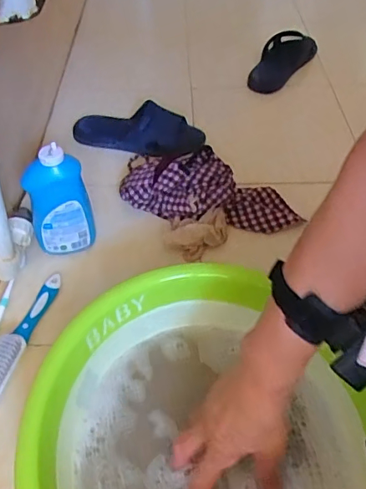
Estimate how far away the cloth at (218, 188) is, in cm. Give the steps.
Edge pixels: (119, 193), (301, 217)
Physical span across the line of sight ~ 29.7 cm
Apparent span = sqrt((301 - 119)**2 + (217 - 193)**2) = 184 px
Focal length ~ 470 px
Distance = focal length * physical span / apparent span = 470 * 29.7 / 184 = 75.9 cm
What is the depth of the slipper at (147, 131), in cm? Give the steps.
Edge pixels: (72, 131), (205, 134)
Physical span across the line of sight ~ 25.0 cm
Apparent span = sqrt((205 - 72)**2 + (134 - 131)**2) = 133 px
Distance = focal length * physical span / apparent span = 470 * 25.0 / 133 = 88.3 cm
